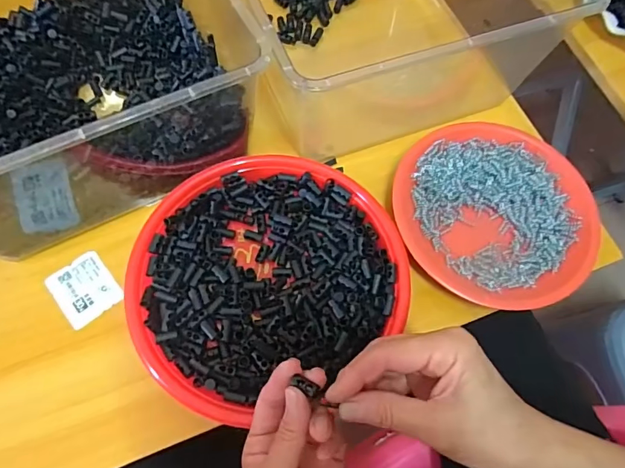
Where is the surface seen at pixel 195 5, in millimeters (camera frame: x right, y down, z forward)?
(-137, -268, 519)

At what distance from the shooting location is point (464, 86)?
489 millimetres

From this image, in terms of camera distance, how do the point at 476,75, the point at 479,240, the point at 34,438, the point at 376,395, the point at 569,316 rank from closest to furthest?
the point at 376,395, the point at 34,438, the point at 479,240, the point at 476,75, the point at 569,316

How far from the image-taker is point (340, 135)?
18.58 inches

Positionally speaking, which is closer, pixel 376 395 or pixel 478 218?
pixel 376 395

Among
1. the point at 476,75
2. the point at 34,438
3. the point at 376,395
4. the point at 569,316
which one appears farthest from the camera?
the point at 569,316

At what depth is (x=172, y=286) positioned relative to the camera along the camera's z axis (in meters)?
0.385

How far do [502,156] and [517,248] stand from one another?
9.6cm

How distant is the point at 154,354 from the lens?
0.359m

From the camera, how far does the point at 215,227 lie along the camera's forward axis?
0.417 m

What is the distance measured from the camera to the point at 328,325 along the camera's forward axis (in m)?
0.385

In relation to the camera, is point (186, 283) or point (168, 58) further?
point (168, 58)

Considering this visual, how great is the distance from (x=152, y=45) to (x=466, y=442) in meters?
0.482

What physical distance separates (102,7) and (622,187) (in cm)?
111.1

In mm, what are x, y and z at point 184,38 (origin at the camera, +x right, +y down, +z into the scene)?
(-137, -210, 478)

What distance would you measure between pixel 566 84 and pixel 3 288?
90.3 centimetres

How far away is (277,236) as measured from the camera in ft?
1.373

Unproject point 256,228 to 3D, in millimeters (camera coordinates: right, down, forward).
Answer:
(-54, -5, 427)

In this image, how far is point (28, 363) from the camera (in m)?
0.377

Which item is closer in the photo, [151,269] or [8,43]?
[151,269]

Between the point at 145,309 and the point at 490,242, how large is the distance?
32.6 cm

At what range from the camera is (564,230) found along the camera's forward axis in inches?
16.95

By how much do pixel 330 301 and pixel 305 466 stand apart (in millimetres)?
137
